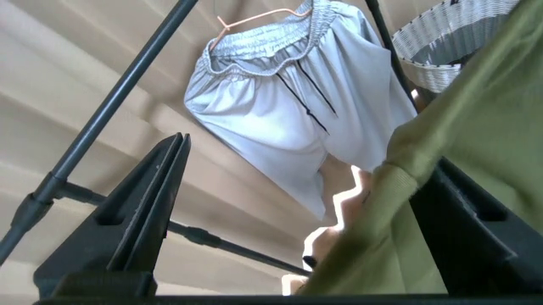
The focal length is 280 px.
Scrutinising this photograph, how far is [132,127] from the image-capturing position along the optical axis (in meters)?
0.639

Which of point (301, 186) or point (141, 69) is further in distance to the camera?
point (301, 186)

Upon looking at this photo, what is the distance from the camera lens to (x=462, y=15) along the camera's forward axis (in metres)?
0.963

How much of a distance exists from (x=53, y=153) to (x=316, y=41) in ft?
1.792

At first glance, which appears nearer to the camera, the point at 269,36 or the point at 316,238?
the point at 269,36

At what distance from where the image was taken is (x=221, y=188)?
0.873m

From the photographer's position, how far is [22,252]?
549 mm

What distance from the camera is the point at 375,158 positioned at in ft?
2.859

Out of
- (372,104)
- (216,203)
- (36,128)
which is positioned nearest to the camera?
(36,128)

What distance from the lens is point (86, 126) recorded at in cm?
41.6

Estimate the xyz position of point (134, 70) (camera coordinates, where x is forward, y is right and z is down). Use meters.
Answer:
(0.428, -0.205, -0.128)

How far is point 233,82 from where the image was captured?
0.588 m

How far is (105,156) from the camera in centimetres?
63.2

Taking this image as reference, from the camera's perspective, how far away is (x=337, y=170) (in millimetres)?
1138

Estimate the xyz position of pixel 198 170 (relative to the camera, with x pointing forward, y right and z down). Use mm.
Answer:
(796, -196, 49)

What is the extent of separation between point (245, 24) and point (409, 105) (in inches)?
17.57

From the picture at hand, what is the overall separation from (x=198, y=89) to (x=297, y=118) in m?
0.241

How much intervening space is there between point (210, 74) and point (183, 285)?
0.631 m

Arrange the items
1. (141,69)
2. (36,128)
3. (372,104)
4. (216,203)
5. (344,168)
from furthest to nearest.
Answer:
(344,168) → (216,203) → (372,104) → (36,128) → (141,69)

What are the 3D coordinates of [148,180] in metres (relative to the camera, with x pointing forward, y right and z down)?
(0.124, -0.053, 0.012)

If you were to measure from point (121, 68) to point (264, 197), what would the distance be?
60.3cm

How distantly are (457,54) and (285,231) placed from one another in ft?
3.217
